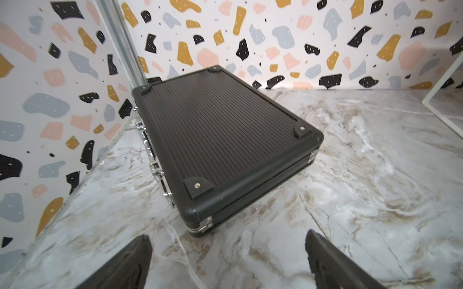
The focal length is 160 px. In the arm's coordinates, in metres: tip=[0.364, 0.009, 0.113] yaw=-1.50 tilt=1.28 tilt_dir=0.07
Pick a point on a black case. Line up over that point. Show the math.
Black case: pixel (230, 143)
Spot straight below the gripper: (231, 280)
Offset right in the picture ~ 0.003 m
Offset up in the picture ~ 0.121 m
Picture right, in the arm's axes = (cos(yaw), sin(yaw)) = (cos(-1.50), sin(-1.50)) = (0.071, -0.997)
Picture up, in the arm's axes = (-sin(yaw), cos(yaw)) = (0.997, 0.071)
Move = offset right * picture right + offset up * picture up = 0.003 * (0.071, -0.997) + 0.121 * (0.997, 0.071) = (0.121, 0.006) m
Goal = tip + move = (0.364, 0.009) + (0.121, 0.006) = (0.485, 0.015) m
Distance to move = sqrt(0.121**2 + 0.006**2) = 0.121 m
Already lined up (within 0.02 m)? 0.121 >= 0.02, so no
